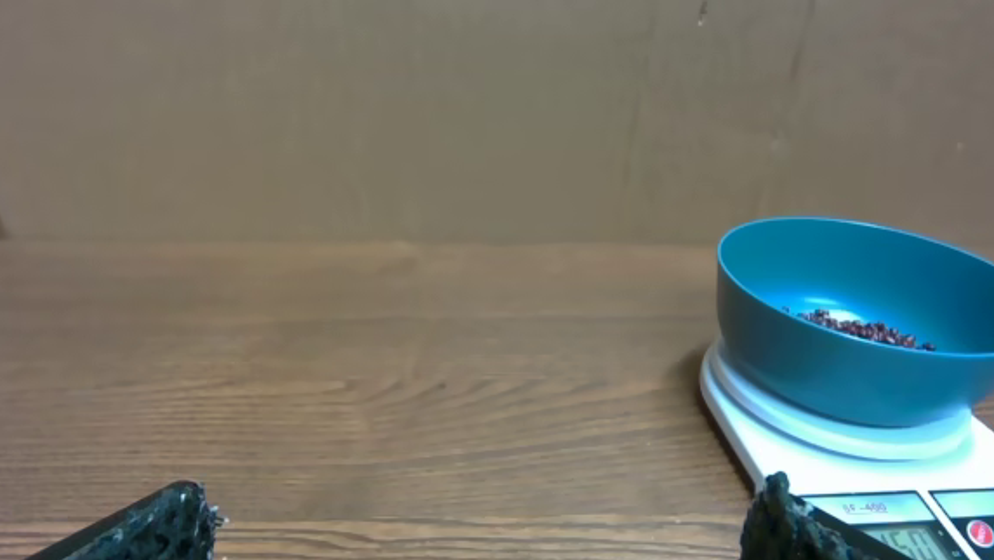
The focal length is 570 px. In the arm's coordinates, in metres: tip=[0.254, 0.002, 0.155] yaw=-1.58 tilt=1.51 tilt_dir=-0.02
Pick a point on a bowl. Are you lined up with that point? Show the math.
Bowl: at (873, 272)
Where the gripper would land if lowered vertically: below the image
Gap right in the image: about 0.271 m
Gap up in the image: about 0.285 m
Image right, in the arm's axes = (cos(yaw), sin(yaw)) = (cos(-1.58), sin(-1.58)) = (-0.009, -1.000)
Image up, in the arm's axes = (-sin(yaw), cos(yaw)) = (1.000, -0.009)
Move = gap right * image right + gap up * image up = 0.271 * (-0.009, -1.000) + 0.285 * (1.000, -0.009) = (0.283, -0.274) m
Target = tip + move = (0.254, 0.002) + (0.283, -0.274) = (0.537, -0.272) m
Length of the move = sqrt(0.283^2 + (-0.274)^2) = 0.394 m
Lined up (within 0.02 m)? 0.394 >= 0.02, so no
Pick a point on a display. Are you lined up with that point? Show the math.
Display: at (911, 536)
Where the gripper would land if lowered vertically: below the image
Gap right in the image: about 0.211 m
Gap up in the image: about 0.115 m
Image right, in the arm's axes = (cos(yaw), sin(yaw)) = (cos(-1.58), sin(-1.58)) = (-0.009, -1.000)
Image up, in the arm's axes = (-sin(yaw), cos(yaw)) = (1.000, -0.009)
Move = gap right * image right + gap up * image up = 0.211 * (-0.009, -1.000) + 0.115 * (1.000, -0.009) = (0.113, -0.212) m
Target = tip + move = (0.254, 0.002) + (0.113, -0.212) = (0.367, -0.210) m
Length of the move = sqrt(0.113^2 + (-0.212)^2) = 0.240 m
Lined up (within 0.02 m)? 0.240 >= 0.02, so no
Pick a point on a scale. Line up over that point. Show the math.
Scale: at (930, 486)
Where the gripper would land if lowered vertically: below the image
Gap right in the image: about 0.238 m
Gap up in the image: about 0.142 m
Image right, in the arm's axes = (cos(yaw), sin(yaw)) = (cos(-1.58), sin(-1.58)) = (-0.009, -1.000)
Image up, in the arm's axes = (-sin(yaw), cos(yaw)) = (1.000, -0.009)
Move = gap right * image right + gap up * image up = 0.238 * (-0.009, -1.000) + 0.142 * (1.000, -0.009) = (0.140, -0.239) m
Target = tip + move = (0.254, 0.002) + (0.140, -0.239) = (0.394, -0.237) m
Length of the move = sqrt(0.140^2 + (-0.239)^2) = 0.277 m
Lined up to begin with (within 0.02 m)? 0.277 >= 0.02, so no
